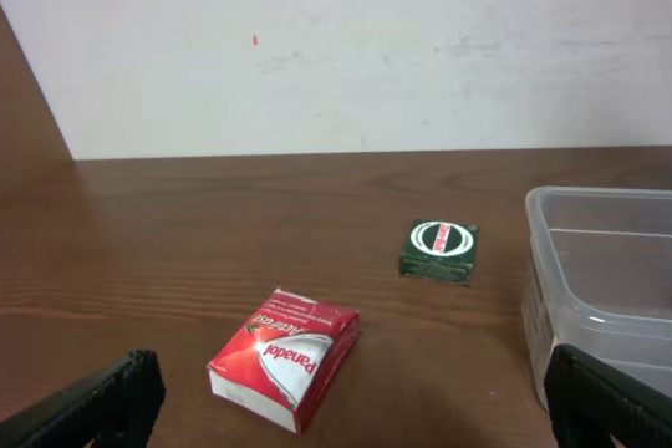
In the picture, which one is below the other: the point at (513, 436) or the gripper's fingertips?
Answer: In the picture, the point at (513, 436) is below the gripper's fingertips.
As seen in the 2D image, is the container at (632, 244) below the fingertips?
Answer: No.
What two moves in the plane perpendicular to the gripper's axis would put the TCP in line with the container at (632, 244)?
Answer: It's 219 mm right and 75 mm down.
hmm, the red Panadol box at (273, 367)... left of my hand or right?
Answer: It's left for the red Panadol box.
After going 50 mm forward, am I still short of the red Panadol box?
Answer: yes
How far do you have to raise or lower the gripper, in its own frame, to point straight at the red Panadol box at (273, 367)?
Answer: It's 119 mm down.
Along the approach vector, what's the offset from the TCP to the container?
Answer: Close to 196 mm.
